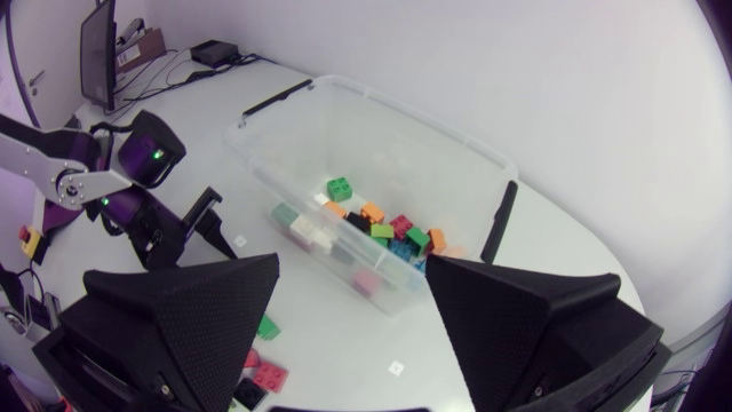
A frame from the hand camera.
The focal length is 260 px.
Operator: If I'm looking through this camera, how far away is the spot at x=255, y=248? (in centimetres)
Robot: 35.6 cm.
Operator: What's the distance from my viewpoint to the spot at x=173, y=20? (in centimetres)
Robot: 107.3 cm.
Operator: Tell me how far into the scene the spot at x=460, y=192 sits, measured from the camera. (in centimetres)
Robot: 30.8 cm.
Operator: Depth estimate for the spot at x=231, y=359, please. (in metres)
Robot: 0.061 m.
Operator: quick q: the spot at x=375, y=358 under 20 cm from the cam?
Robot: Nope.
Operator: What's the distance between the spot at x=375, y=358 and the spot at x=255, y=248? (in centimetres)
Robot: 22.6 cm.
